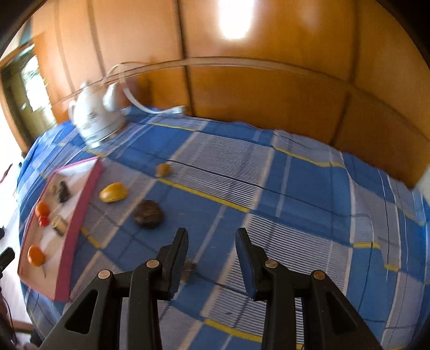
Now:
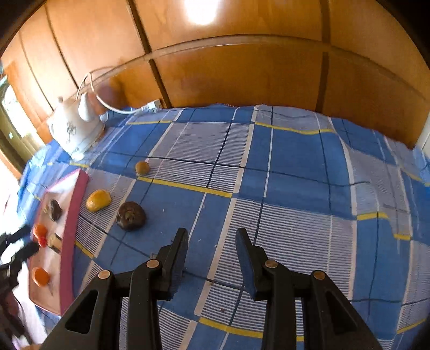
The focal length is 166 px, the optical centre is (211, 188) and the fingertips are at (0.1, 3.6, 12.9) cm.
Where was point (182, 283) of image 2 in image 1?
[191, 285]
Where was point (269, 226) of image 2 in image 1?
[279, 243]
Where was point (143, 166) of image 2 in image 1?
[165, 169]
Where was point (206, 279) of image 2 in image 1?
[216, 283]
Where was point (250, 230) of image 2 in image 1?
[262, 244]
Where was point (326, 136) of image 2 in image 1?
[335, 169]
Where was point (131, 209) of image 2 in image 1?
[149, 208]
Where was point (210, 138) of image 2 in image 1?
[232, 154]
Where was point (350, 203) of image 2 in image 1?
[349, 231]
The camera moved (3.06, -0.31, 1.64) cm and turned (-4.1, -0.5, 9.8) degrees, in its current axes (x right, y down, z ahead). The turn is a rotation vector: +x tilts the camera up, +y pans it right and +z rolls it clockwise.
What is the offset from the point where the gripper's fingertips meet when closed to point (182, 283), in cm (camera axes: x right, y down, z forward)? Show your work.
In image 1: (191, 285)
Lens distortion: too large to triangulate
Depth by eye ≈ 16.1 cm
Right of the camera ≈ -3.3 cm
Down from the camera ≈ 10.7 cm
From the fingertips = (right, down, depth) − fingertips = (-3.3, 10.7, 16.1) − (0.1, 3.6, 12.9) = (-3.4, 7.1, 3.2) cm
Is that point where the fingertips would close? no
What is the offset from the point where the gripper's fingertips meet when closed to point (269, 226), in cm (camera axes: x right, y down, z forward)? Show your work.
In image 1: (279, 243)
Lens distortion: too large to triangulate
Depth by eye ≈ 18.1 cm
Right of the camera ≈ 6.7 cm
Down from the camera ≈ 4.4 cm
From the fingertips = (right, down, depth) − fingertips = (6.7, 4.4, 18.1) − (0.1, 3.6, 12.9) = (6.6, 0.8, 5.2) cm
Is that point where the fingertips would close? no
